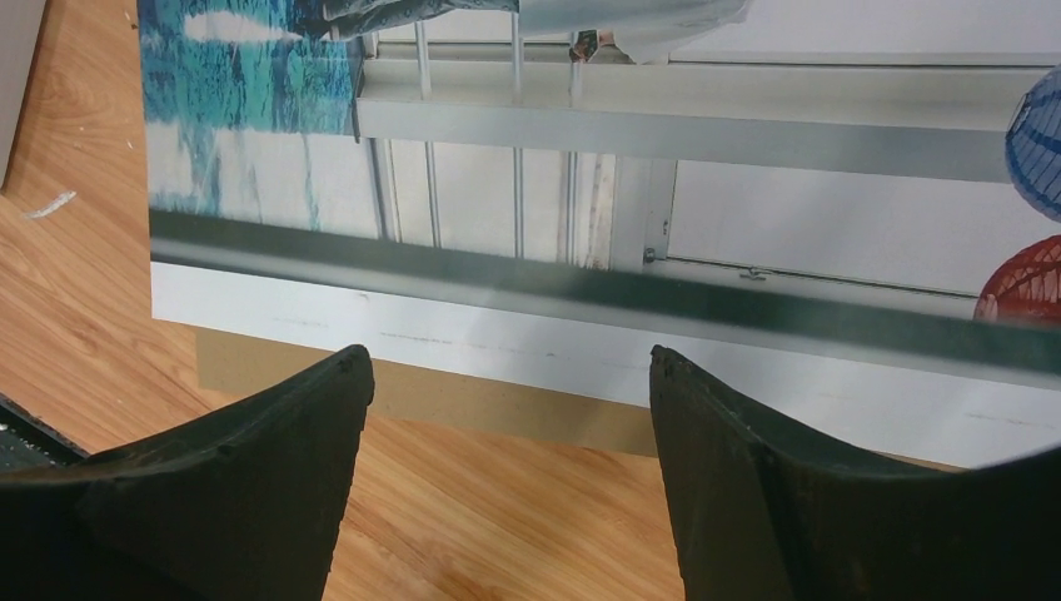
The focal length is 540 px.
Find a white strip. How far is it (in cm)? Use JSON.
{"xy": [966, 422], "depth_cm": 16.7}
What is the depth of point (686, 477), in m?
0.111
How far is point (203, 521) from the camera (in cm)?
7.3
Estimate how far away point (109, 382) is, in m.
0.270
